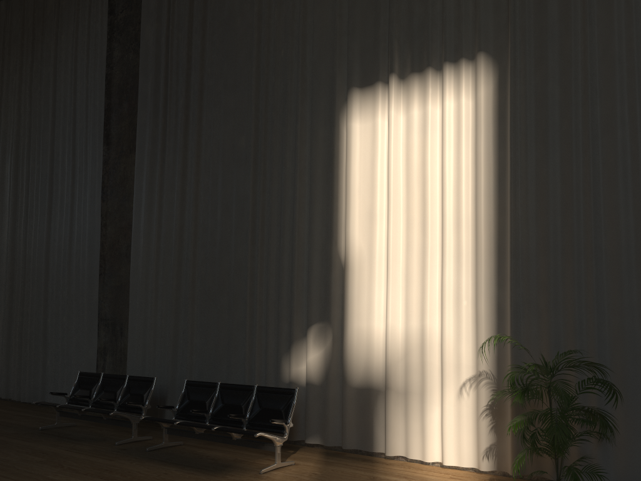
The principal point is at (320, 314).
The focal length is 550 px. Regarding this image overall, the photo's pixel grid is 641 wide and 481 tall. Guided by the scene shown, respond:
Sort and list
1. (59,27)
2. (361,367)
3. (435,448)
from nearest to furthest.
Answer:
(435,448), (361,367), (59,27)

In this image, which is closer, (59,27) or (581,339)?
(581,339)

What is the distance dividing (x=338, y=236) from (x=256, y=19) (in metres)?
3.44

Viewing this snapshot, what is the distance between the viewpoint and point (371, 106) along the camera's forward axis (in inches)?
259

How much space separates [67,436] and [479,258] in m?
5.86

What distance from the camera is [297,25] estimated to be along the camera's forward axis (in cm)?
733

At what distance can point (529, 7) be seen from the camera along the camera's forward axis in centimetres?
560

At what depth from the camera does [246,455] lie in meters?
6.50

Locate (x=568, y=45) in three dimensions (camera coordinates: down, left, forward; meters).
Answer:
(-2.62, -2.41, 5.35)

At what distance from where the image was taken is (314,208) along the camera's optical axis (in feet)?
22.8

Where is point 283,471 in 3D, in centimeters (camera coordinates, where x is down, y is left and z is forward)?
(163, 38, 570)

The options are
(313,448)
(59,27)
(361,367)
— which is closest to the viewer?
(361,367)

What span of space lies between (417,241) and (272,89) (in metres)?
3.10

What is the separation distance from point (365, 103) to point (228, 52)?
260cm

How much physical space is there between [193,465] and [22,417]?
485 cm

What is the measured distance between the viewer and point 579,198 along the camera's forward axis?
5.21m

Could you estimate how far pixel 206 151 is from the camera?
8156mm

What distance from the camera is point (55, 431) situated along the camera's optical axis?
789 centimetres

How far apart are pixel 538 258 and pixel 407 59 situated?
2.82 meters

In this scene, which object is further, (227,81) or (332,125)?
(227,81)

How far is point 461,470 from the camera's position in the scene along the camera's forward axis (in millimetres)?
5921

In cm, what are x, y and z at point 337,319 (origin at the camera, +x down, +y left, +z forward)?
(5, -20, 674)
